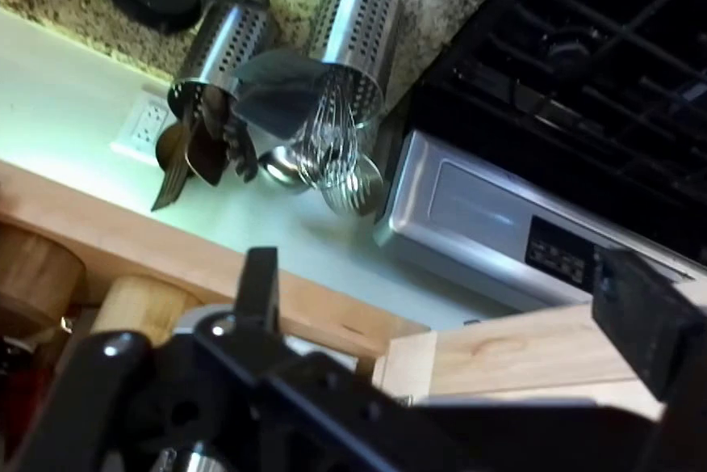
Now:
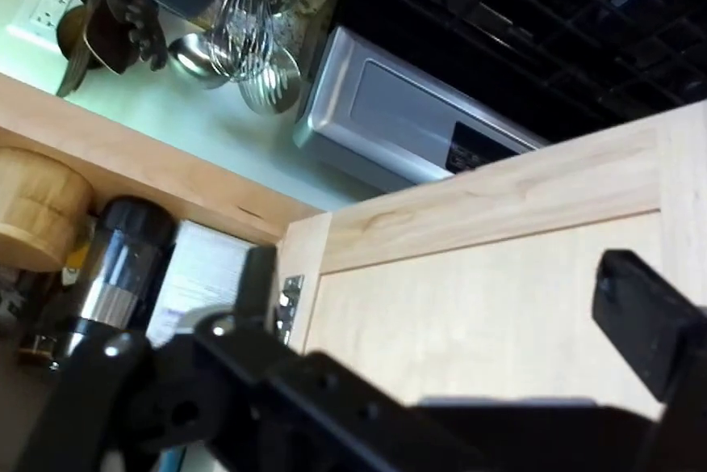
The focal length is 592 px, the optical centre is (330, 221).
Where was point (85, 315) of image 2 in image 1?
hidden
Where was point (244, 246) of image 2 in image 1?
[343, 357]
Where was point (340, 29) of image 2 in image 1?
[415, 132]
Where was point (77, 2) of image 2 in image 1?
[172, 118]
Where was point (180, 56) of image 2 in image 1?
[269, 167]
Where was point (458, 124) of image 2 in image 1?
[534, 218]
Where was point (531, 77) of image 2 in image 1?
[603, 168]
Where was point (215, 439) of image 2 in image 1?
on the gripper
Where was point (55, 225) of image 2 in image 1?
hidden
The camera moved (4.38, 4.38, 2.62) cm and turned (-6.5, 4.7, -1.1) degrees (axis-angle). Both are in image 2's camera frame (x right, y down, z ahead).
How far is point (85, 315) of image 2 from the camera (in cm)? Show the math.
Match in image 1: hidden, so can't triangulate
Depth by eye ≈ 45.4 cm
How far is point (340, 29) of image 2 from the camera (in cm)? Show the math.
Match in image 1: (415, 132)
Lens distortion: small
Corrected for the turn = (415, 132) rotated by (6.5, -4.7, 1.1) degrees = (370, 64)
Shift in y = 64 - 29 = 35 px
Pixels from centre = 64 - 221 = -157 px
Depth = (focal length · move down - pixels from centre · move ahead) / shift = (592 · 4.38 - (-157) · 2.62) / 35 = (2592.96 - (-411.34)) / 35 = 3004.3 / 35 = 85.8 cm
